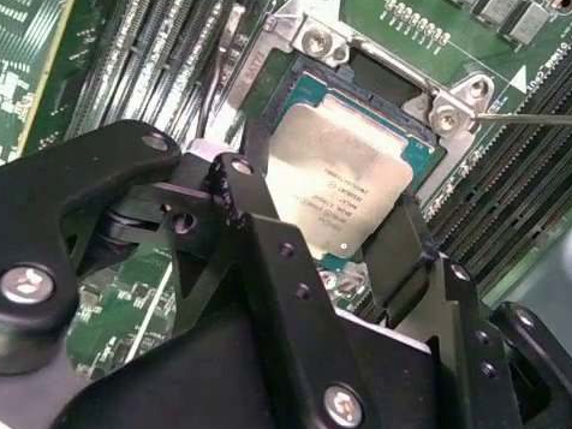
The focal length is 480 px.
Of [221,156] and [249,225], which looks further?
[221,156]

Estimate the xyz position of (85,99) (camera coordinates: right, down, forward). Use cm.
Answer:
(-6.1, -3.6, 14.6)

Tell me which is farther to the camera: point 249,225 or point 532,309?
point 532,309

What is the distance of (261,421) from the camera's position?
0.207 ft

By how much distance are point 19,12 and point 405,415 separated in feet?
0.47

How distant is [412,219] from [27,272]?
102mm

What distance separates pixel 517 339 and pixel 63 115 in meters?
0.13

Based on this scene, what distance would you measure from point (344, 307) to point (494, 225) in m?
0.06

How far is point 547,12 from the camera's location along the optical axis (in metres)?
0.13

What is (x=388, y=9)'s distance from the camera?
133 mm

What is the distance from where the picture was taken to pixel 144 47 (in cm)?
13.8

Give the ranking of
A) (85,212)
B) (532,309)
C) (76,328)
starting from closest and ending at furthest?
(85,212) < (532,309) < (76,328)

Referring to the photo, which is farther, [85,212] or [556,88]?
[556,88]

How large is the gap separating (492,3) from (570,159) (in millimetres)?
62

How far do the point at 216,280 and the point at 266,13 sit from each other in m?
0.08

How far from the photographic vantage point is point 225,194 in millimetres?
102

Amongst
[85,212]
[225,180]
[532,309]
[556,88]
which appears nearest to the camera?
[85,212]

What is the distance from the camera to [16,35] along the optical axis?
0.455 ft

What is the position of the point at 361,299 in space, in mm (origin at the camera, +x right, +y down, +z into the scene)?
(29, 33, 185)

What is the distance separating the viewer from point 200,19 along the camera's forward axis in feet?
0.44

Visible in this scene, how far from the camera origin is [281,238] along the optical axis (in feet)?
0.29

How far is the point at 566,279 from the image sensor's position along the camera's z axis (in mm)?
165

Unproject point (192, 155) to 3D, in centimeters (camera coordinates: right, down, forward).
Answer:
(-2.3, -1.5, 12.0)
